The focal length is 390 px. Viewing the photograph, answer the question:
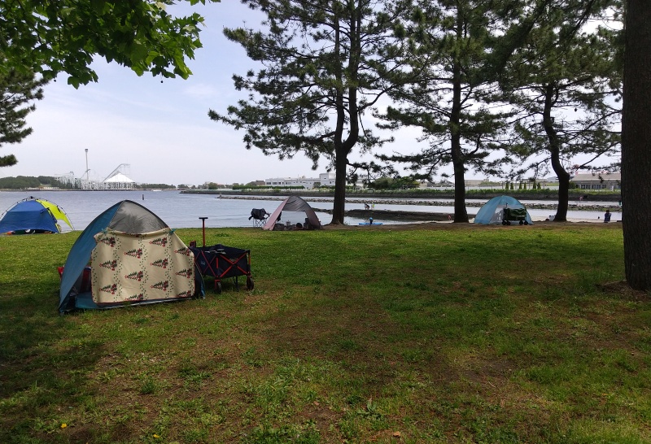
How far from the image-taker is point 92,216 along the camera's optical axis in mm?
38656

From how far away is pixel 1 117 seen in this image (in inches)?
747

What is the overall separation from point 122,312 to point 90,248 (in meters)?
1.03

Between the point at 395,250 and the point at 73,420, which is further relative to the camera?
the point at 395,250

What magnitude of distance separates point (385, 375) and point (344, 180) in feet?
52.6

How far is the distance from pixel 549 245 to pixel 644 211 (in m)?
5.54

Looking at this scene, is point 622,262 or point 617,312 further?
point 622,262

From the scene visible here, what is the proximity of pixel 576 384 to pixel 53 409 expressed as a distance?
4.19 meters

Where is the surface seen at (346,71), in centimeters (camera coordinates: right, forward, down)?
(81, 1531, -584)

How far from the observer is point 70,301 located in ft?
17.5

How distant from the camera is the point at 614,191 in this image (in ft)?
187

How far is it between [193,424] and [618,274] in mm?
7141

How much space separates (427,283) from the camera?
668 centimetres

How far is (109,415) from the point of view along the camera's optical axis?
2967 millimetres

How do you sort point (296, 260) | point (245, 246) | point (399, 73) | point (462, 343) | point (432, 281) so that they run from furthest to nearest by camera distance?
point (399, 73), point (245, 246), point (296, 260), point (432, 281), point (462, 343)

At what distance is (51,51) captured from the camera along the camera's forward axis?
14.5 ft

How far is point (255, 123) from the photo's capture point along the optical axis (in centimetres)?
1734

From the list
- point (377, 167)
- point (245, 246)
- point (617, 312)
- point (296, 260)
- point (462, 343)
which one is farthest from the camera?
point (377, 167)

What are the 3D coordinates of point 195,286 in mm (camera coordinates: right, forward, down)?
(-1999, 6062, 996)

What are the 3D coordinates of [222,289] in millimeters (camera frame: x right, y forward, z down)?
(-1724, 6594, 1124)

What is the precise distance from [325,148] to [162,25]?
1546 centimetres

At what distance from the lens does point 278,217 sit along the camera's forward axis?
16.8m

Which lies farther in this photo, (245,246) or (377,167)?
(377,167)
